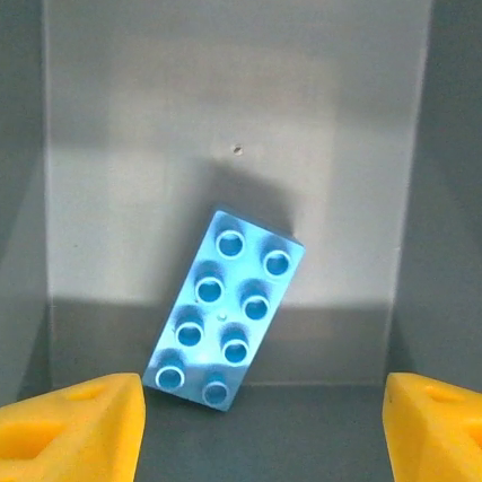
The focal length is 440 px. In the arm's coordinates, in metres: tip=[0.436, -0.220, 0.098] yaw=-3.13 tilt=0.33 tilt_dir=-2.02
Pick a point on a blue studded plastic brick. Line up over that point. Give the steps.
Blue studded plastic brick: at (245, 264)
Where the gripper would land: (238, 315)
Offset right in the picture ≈ 0.002 m
Offset up in the picture ≈ 0.017 m
Picture right, in the arm's axes = (cos(yaw), sin(yaw)) = (cos(-3.13), sin(-3.13)) = (-1.000, -0.012)
Picture up, in the arm's axes = (-sin(yaw), cos(yaw)) = (0.012, -1.000)
Move = offset right * picture right + offset up * picture up = 0.002 * (-1.000, -0.012) + 0.017 * (0.012, -1.000) = (-0.002, -0.017) m
Goal = tip + move = (0.436, -0.220) + (-0.002, -0.017) = (0.434, -0.237) m
Length of the move = sqrt((-0.002)^2 + (-0.017)^2) = 0.017 m
Already lined up (within 0.02 m)? 0.017 < 0.02, so yes
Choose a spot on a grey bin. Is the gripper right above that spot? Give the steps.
Grey bin: at (79, 104)
Where the gripper would land: (238, 315)
Offset right in the picture ≈ -0.050 m
Offset up in the picture ≈ 0.069 m
Picture right, in the arm's axes = (cos(yaw), sin(yaw)) = (cos(-3.13), sin(-3.13)) = (-1.000, -0.012)
Picture up, in the arm's axes = (-sin(yaw), cos(yaw)) = (0.012, -1.000)
Move = offset right * picture right + offset up * picture up = -0.050 * (-1.000, -0.012) + 0.069 * (0.012, -1.000) = (0.051, -0.068) m
Goal = tip + move = (0.436, -0.220) + (0.051, -0.068) = (0.487, -0.288) m
Length of the move = sqrt(0.051^2 + (-0.068)^2) = 0.085 m
Lined up (within 0.02 m)? 0.085 >= 0.02, so no
